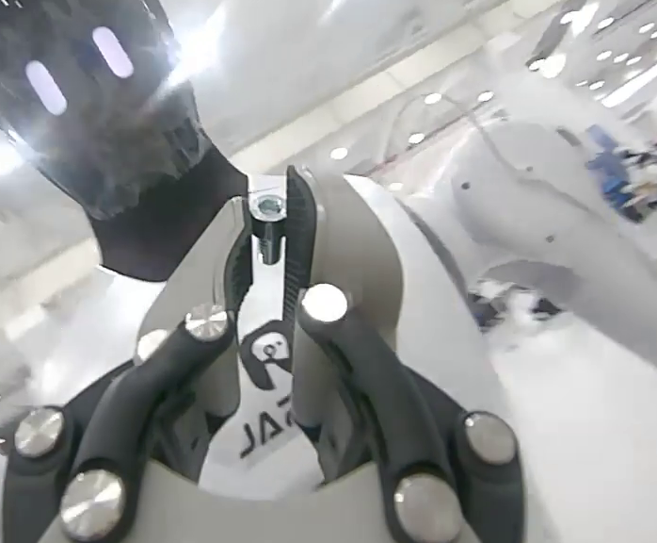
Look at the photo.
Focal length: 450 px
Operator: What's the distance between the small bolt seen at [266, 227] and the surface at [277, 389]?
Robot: Around 0.14 m, point to point.
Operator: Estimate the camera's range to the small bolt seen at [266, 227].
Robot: 0.12 m.
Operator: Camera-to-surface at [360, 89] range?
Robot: The surface at [360, 89] sits about 5.09 m away.
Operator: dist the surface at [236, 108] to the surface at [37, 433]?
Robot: Close to 4.92 m.
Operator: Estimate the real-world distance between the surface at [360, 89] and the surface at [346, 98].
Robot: Just about 0.19 m.
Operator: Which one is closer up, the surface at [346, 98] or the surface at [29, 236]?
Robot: The surface at [29, 236] is nearer.
